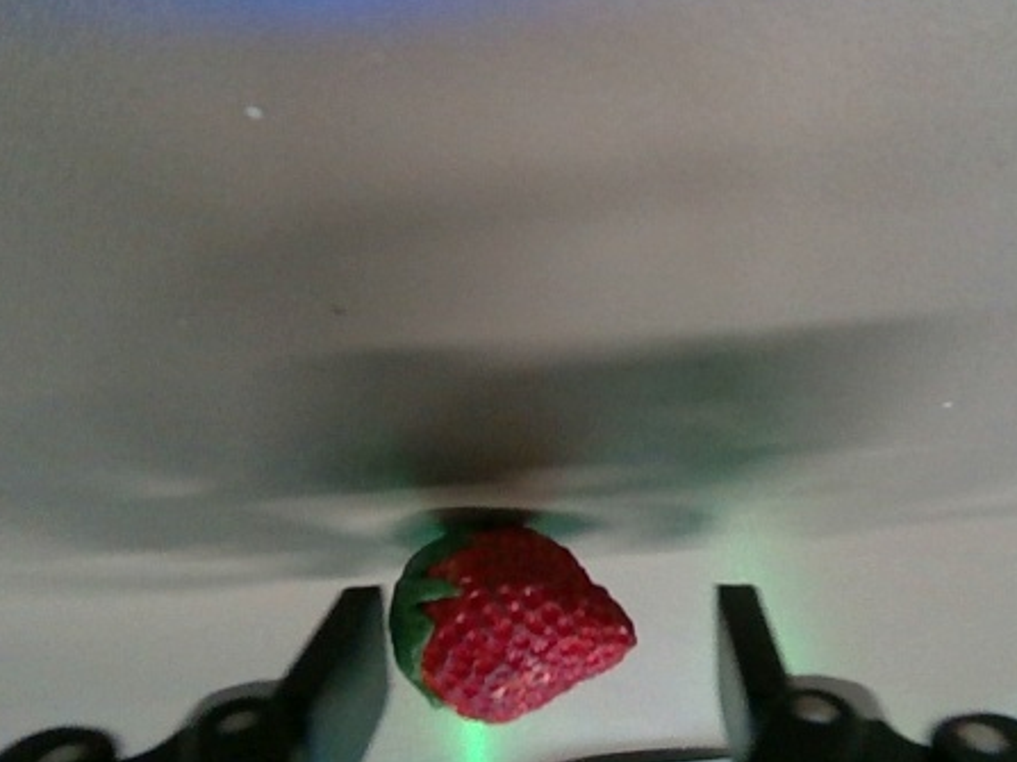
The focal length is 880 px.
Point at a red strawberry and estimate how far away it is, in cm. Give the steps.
Pixel: (499, 617)
Opposite edges: (403, 671), (584, 571)
Size in pixels = √((584 - 403)² + (671 - 571)²) = 207 px
Real size ≈ 3.3 cm
Depth = focal length × real size / size in pixels = 880 × 3.3 / 207 = 14.0 cm
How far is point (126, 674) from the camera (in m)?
0.223
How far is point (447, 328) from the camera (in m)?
0.103
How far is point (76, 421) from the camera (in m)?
0.115
